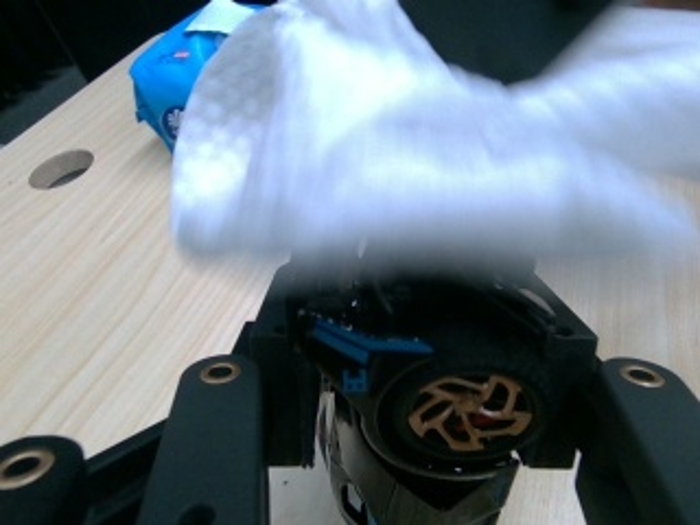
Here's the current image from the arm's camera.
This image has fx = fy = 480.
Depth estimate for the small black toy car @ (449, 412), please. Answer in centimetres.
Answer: 7.3 centimetres
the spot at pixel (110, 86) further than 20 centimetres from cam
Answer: Yes
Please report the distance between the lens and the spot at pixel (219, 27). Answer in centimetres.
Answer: 31.6 centimetres
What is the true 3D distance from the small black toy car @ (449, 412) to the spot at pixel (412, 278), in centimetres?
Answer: 2.2 centimetres
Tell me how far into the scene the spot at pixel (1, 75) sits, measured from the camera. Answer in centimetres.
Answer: 224.2 centimetres
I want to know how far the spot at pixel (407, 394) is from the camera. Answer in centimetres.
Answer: 7.2 centimetres
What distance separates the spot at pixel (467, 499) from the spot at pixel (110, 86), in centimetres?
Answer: 50.3 centimetres
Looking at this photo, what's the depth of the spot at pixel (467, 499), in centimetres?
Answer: 8.2 centimetres
